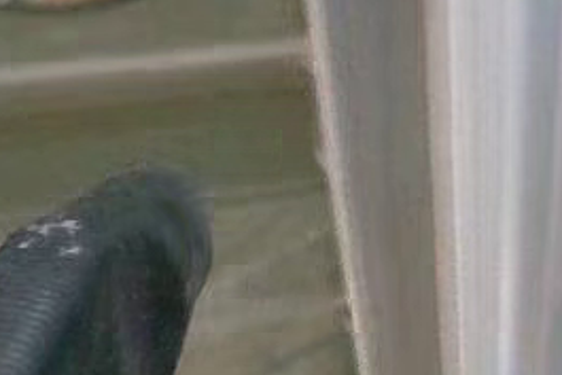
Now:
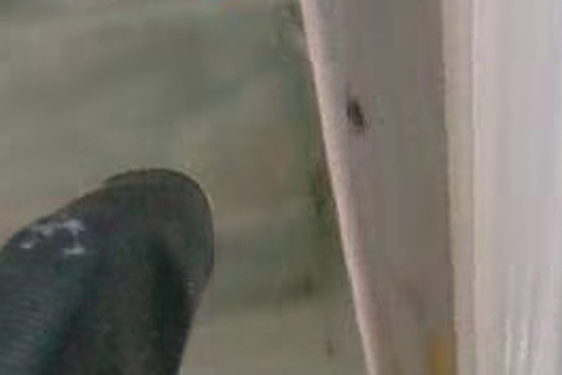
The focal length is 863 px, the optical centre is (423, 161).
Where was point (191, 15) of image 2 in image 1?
[268, 320]
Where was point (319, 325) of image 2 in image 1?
out of view
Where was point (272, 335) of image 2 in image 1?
out of view
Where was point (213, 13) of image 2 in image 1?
[283, 319]
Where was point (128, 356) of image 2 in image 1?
on the gripper
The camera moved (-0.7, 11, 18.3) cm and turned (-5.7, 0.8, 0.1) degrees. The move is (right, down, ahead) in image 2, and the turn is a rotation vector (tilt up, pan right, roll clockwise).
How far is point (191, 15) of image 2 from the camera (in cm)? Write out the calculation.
Same point in image 1: (268, 320)
Lens distortion: small
With the camera's turn undone = (268, 320) rotated by (5.7, -0.8, -0.1) degrees = (258, 233)
Shift in y = 233 - 15 = 218 px
Pixels from centre = 233 - 161 = 72 px
Depth = (focal length * move down - pixels from centre * move ahead) / shift = (863 * 11 - 72 * 18.3) / 218 = (9493 - 1317.6) / 218 = 8175.4 / 218 = 37.5 cm
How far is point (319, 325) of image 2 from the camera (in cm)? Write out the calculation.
Same point in image 1: out of view, so can't triangulate
Estimated depth ~ 51.4 cm
